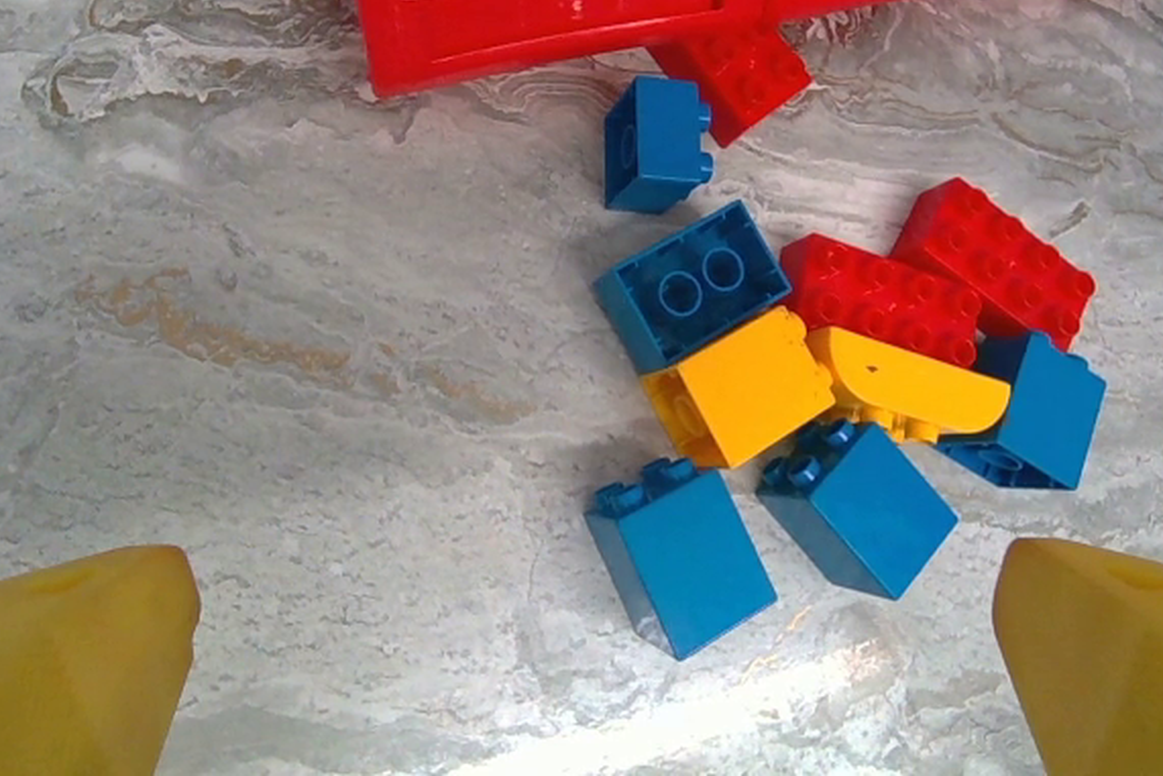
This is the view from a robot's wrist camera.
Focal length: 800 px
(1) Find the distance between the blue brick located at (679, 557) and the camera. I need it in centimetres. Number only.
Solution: 20.4
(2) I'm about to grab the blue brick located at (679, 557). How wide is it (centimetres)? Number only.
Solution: 3.9
